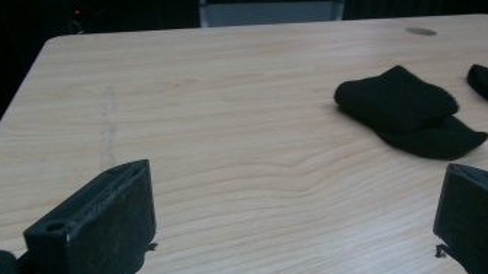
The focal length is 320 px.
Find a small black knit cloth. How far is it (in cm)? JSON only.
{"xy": [403, 106], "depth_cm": 24.5}
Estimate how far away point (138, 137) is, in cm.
24.2
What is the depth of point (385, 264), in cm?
15.9
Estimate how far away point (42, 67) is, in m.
0.340
